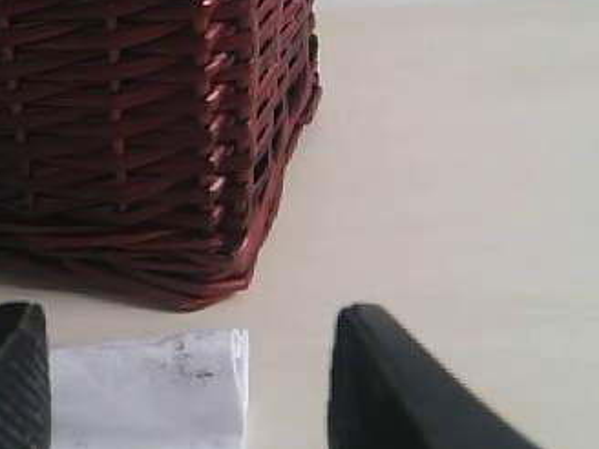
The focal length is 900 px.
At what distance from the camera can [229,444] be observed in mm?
355

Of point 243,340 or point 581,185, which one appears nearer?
point 243,340

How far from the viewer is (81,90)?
359 millimetres

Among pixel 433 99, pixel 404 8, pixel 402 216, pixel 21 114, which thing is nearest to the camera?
pixel 21 114

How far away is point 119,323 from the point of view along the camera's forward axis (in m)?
0.404

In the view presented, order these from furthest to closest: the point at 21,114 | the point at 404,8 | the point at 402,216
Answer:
1. the point at 404,8
2. the point at 402,216
3. the point at 21,114

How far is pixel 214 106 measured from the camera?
1.185 ft

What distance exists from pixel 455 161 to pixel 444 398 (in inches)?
16.86

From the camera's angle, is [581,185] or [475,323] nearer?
[475,323]

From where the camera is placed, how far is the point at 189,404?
370 mm

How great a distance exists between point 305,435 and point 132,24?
0.561ft

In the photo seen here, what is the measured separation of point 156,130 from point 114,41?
0.141 ft

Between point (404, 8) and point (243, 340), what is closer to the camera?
point (243, 340)

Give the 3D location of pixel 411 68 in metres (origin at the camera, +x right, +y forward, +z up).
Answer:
(0.075, 0.605, 0.104)

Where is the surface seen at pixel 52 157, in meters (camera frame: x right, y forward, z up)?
(-0.107, 0.383, 0.028)

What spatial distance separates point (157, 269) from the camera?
0.408m

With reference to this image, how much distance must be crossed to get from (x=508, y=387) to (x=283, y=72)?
0.171 metres

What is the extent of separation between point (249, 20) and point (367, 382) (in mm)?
263

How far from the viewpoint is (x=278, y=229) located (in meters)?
0.462

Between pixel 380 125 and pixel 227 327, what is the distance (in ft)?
0.634

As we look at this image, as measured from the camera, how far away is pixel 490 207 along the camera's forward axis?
48.2 centimetres

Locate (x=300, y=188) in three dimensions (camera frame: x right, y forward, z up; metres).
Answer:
(0.001, 0.492, 0.019)

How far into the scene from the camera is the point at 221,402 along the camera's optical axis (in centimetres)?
37.1
